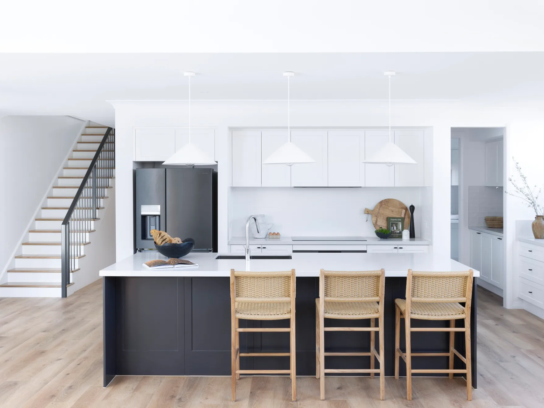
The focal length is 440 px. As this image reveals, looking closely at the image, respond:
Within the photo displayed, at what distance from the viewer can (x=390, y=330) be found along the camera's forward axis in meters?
3.51

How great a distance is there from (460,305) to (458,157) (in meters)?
4.14

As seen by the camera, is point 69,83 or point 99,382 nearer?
point 99,382

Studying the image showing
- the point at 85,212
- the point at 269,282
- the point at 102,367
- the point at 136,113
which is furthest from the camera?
the point at 85,212

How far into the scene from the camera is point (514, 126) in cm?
537

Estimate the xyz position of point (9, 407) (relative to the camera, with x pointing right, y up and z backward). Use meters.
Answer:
(-1.77, -1.38, -2.96)

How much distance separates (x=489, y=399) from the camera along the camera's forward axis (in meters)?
3.11

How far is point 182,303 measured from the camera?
3491mm

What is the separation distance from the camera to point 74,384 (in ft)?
10.9

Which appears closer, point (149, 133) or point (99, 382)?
point (99, 382)

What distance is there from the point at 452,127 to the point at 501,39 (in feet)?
8.62

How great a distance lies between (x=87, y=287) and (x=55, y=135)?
113 inches

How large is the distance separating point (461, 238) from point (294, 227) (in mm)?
2720

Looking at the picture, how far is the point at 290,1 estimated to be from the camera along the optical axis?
3144 mm

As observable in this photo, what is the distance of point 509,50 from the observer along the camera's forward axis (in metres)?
3.17

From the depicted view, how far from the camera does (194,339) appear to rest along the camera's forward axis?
3.50 meters

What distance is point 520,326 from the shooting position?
4.73m

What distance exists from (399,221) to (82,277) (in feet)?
15.5

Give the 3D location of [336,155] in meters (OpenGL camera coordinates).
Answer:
(0.81, 0.61, -5.55)

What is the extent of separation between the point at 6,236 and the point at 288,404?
204 inches

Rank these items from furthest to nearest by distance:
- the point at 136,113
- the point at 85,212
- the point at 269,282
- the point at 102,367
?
the point at 85,212, the point at 136,113, the point at 102,367, the point at 269,282

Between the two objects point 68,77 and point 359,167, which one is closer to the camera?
point 68,77

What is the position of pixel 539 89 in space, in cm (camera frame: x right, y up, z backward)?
(265, 113, -438)
